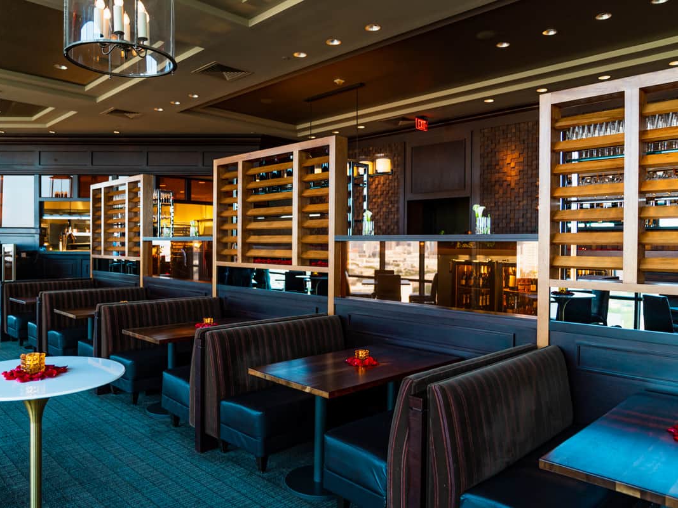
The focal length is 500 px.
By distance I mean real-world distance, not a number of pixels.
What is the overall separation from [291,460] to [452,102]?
5739 millimetres

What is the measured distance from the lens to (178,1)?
4122 mm

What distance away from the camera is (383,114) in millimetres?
8191

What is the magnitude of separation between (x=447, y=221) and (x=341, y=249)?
195 inches

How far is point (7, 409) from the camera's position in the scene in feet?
13.5

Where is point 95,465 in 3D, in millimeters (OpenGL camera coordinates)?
(-1511, -1315, -3094)

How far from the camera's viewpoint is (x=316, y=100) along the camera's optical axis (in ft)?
25.6

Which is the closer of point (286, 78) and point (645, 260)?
point (645, 260)

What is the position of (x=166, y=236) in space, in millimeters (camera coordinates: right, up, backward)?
(-2152, 218, -6248)

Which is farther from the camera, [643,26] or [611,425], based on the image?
[643,26]

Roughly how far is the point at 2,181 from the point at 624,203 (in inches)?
429

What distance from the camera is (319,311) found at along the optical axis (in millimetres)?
4232

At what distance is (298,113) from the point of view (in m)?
8.63

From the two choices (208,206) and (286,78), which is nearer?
(286,78)

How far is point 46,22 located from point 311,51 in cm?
273

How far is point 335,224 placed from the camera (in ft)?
13.4

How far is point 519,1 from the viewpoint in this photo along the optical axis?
14.5 ft

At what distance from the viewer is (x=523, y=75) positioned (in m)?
6.44

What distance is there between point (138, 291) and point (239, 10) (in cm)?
348

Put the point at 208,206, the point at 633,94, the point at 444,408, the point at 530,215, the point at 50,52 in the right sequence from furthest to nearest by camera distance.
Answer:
the point at 208,206, the point at 530,215, the point at 50,52, the point at 633,94, the point at 444,408

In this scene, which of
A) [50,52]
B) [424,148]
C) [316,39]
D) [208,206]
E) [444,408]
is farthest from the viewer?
[208,206]

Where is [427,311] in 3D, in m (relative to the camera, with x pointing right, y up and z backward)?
(0.61, -0.39, -3.46)

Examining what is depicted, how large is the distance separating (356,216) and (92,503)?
25.2ft
